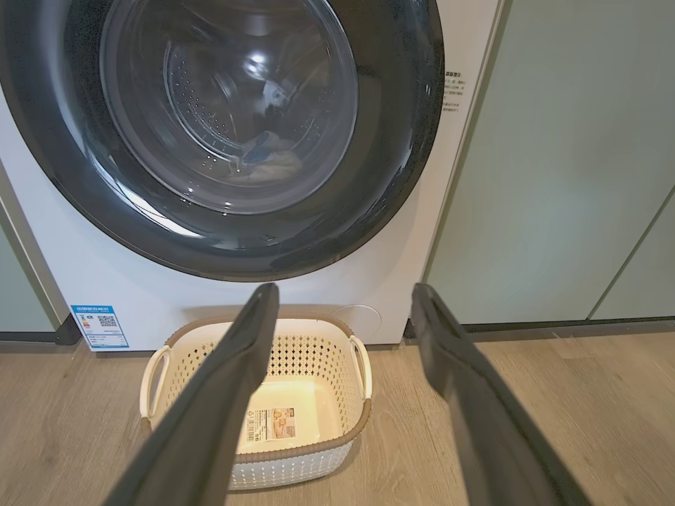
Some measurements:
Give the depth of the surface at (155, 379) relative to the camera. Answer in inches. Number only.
20.0
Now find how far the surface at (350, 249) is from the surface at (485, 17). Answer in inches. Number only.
12.9
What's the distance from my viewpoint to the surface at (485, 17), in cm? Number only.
37.4
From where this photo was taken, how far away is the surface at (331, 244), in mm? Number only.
494
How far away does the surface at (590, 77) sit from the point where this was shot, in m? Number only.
0.429
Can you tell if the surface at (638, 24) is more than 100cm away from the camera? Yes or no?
No.
